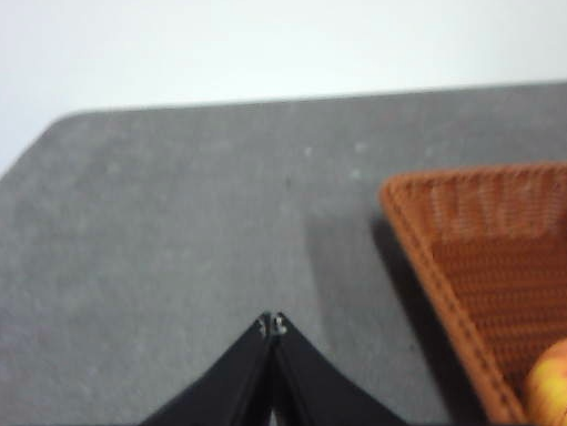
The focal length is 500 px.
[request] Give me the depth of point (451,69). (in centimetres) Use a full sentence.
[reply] In this image, the depth of point (451,69) is roughly 77.9 cm.
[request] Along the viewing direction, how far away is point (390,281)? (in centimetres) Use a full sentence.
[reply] Measured from the camera, point (390,281) is 40.3 cm away.
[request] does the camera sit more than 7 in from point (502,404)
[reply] Yes.
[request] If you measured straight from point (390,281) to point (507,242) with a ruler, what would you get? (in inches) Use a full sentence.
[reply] From point (390,281) to point (507,242) it is 4.2 in.
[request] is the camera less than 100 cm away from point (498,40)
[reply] Yes.
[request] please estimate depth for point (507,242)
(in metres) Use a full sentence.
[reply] The camera is separated from point (507,242) by 0.423 m.
